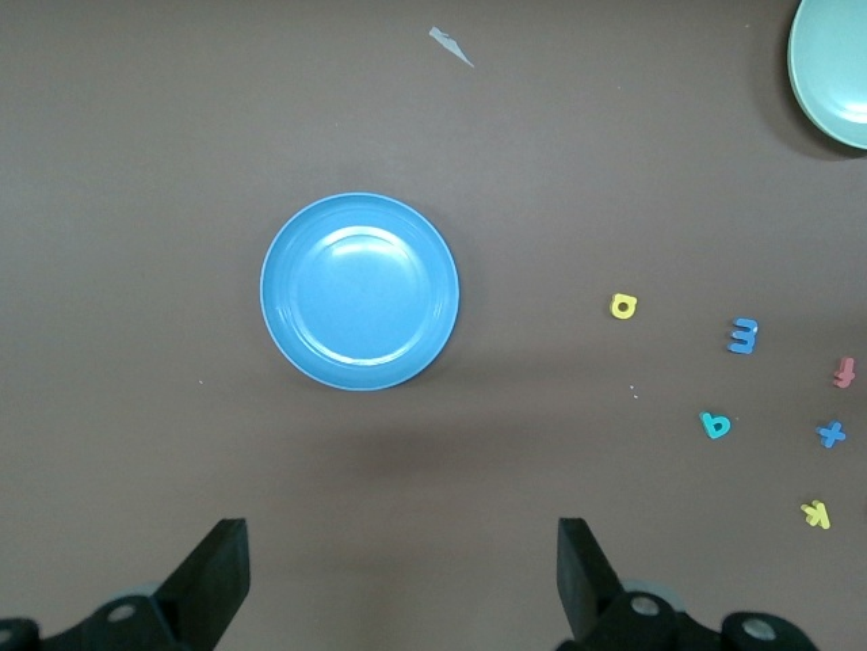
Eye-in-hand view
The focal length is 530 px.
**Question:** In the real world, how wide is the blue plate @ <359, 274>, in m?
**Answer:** I'd say 0.197m.

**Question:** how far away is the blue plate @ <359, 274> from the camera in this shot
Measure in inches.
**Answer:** Roughly 21.1in from the viewpoint.

